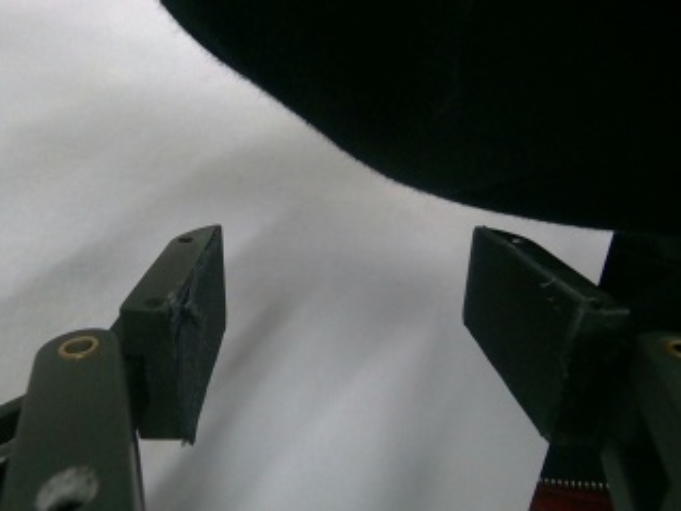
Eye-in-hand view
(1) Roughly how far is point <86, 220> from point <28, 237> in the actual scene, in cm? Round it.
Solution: 2
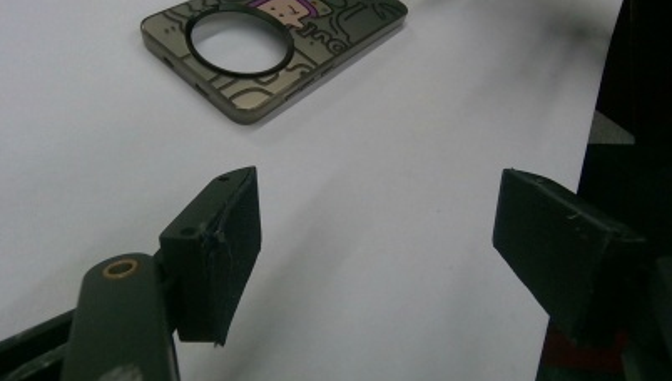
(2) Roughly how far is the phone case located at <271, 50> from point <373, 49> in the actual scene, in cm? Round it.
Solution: 7
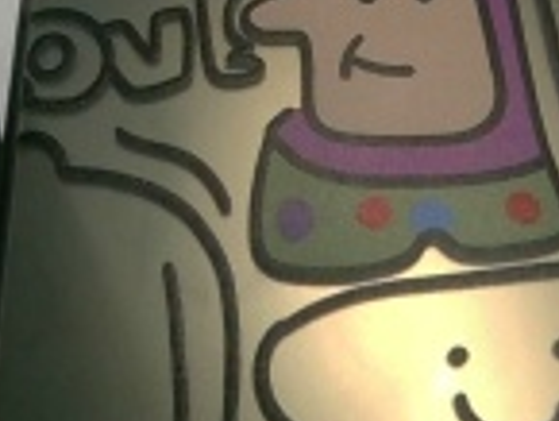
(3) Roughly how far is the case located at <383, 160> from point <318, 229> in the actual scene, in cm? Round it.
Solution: 1
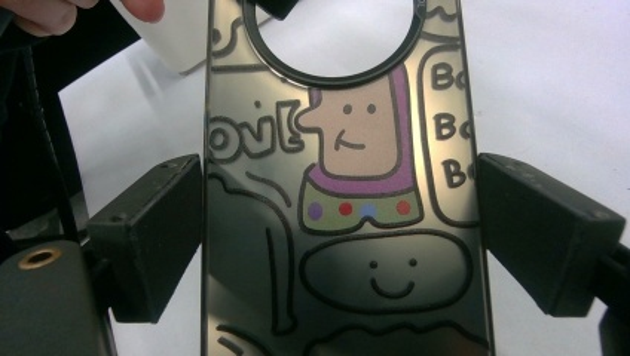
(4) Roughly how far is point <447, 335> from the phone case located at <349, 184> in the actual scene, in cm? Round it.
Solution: 5
